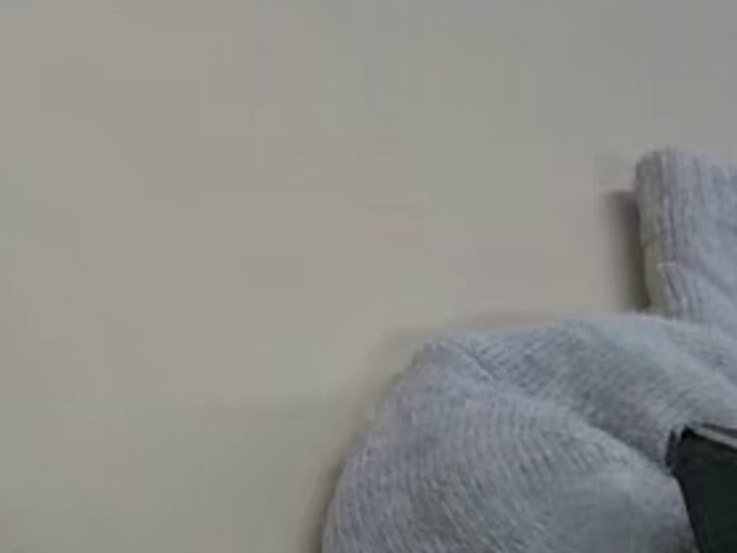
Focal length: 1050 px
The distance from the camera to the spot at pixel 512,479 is eleven centimetres.
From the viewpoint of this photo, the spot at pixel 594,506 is eleven centimetres away.
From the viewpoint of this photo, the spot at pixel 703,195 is sixteen centimetres away.
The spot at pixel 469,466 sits eleven centimetres from the camera.
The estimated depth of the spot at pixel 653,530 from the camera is ten centimetres.
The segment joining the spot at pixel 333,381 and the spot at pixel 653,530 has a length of four centimetres.
